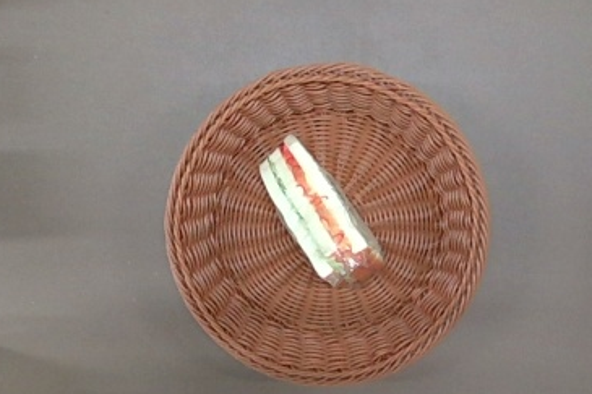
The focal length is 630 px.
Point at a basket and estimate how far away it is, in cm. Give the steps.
Pixel: (404, 162)
Opposite edges: (166, 223), (489, 223)
Size in pixels = 489 − 166 = 323 px
Real size ≈ 29.2 cm
Distance from the camera = focal length × real size / size in pixels = 630 × 29.2 / 323 = 57.0 cm
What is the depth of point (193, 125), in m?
0.614
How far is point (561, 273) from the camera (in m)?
0.632
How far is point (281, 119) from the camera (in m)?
0.597
